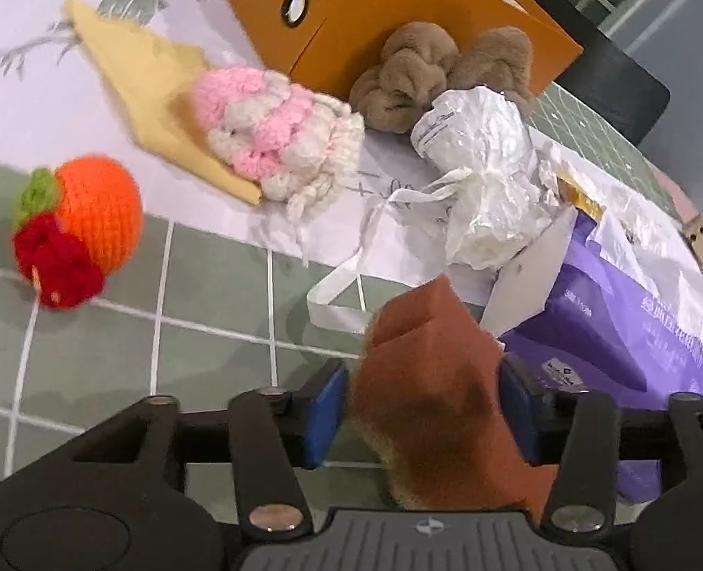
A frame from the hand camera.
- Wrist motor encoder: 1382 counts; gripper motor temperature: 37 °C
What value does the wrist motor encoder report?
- 1382 counts
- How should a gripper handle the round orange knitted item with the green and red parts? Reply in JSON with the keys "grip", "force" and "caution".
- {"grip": "close the jaws around the round orange body", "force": "gentle", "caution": "avoid pulling on the red and green knitted parts"}
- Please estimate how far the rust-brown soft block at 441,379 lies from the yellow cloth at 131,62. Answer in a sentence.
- In the real scene, the rust-brown soft block at 441,379 and the yellow cloth at 131,62 are separated by 9.0 inches, point to point.
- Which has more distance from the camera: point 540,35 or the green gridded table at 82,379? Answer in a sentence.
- Out of the green gridded table at 82,379 and point 540,35, the one further from the camera is point 540,35.
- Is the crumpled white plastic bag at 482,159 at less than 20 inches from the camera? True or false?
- true
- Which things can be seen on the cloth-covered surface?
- There is an orange knitted item, a yellow cloth, a pink and white knitted item, a brown plush knot, crumpled white plastic, a purple pack, a reddish-brown spongy object and an orange box.
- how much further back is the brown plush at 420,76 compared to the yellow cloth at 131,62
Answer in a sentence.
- The difference in camera distance, the brown plush at 420,76 minus the yellow cloth at 131,62, is 1.8 inches.
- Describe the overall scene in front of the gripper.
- Various soft items and packages are scattered over a surface covered with a green-grey and white cloth with white grid lines. The black gripper jaws are at the bottom of the view, with a reddish-brown object between them. An orange box stands at the back.
